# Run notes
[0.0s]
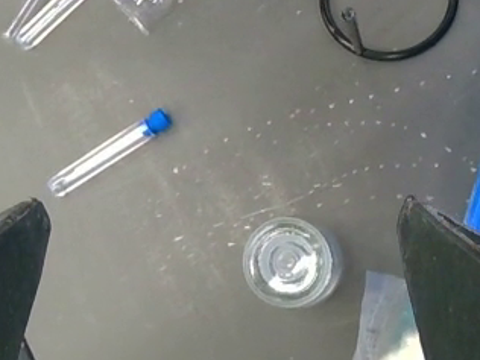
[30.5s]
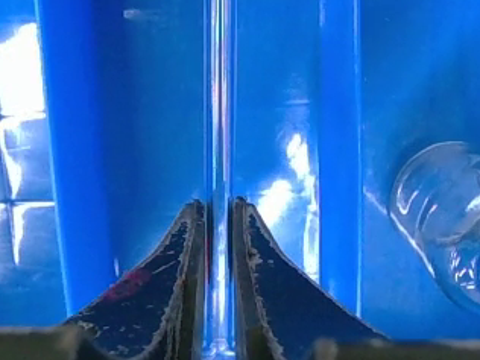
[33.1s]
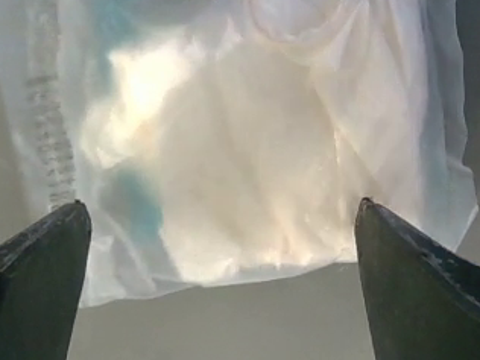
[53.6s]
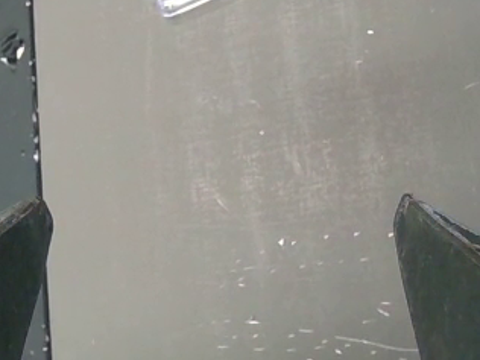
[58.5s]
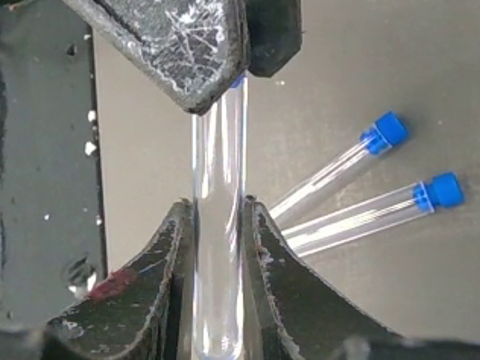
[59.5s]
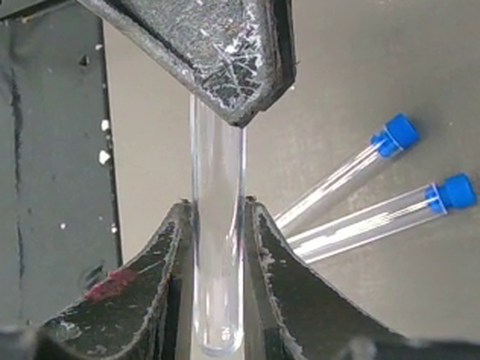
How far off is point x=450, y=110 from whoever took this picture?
The depth is 24.2 cm.

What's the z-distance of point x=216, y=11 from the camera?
11.3 cm, roughly.

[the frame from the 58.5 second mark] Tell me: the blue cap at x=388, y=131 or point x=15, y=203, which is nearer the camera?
The blue cap at x=388, y=131 is closer.

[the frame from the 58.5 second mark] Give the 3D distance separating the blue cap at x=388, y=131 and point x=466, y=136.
The distance is about 3.1 cm.

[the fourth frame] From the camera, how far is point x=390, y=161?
Estimated at 28.1 cm.

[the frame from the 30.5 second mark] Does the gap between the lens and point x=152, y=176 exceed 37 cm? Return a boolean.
false

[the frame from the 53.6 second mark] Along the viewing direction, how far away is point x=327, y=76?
Close to 29.3 cm.

